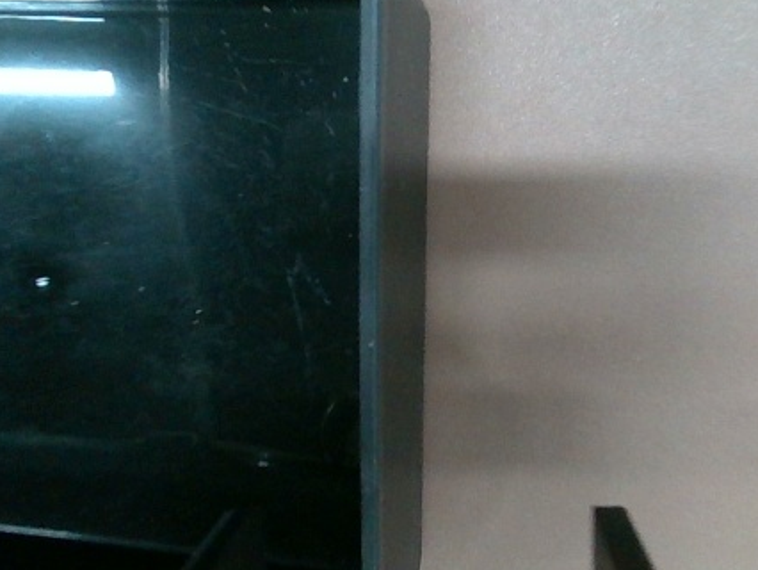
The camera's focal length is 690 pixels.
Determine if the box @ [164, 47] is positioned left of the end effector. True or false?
True
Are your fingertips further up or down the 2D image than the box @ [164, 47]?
Down
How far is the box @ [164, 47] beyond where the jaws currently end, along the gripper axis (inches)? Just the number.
4.0
